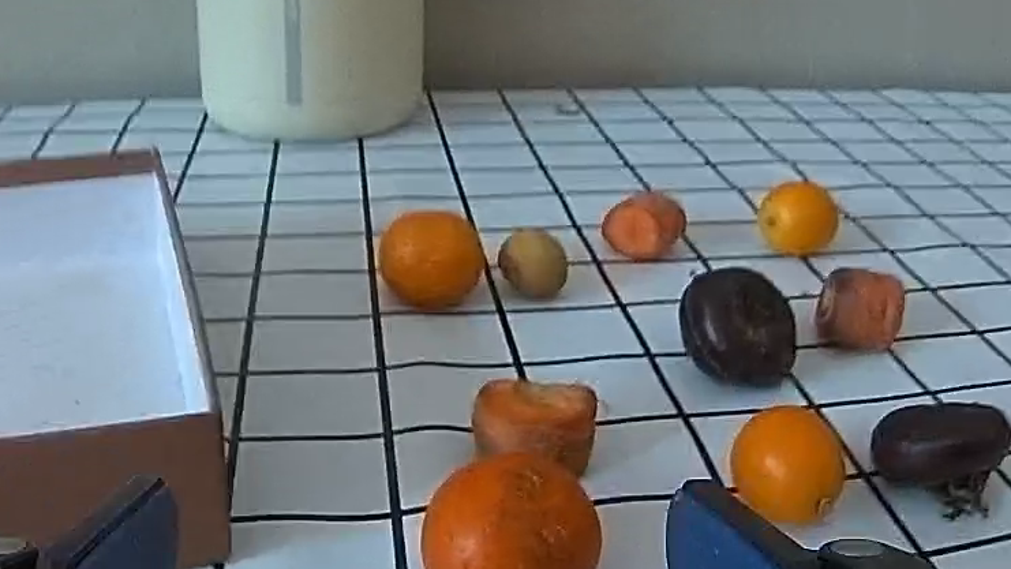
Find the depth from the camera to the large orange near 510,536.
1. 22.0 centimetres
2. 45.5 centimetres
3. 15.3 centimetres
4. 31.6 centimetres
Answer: 1
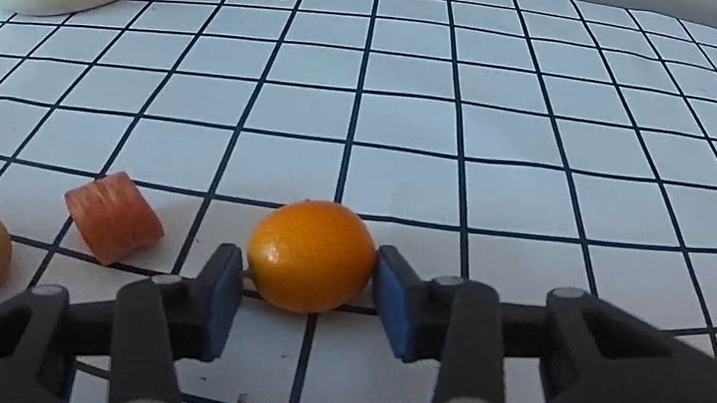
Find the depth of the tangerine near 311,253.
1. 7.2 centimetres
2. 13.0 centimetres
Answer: 2
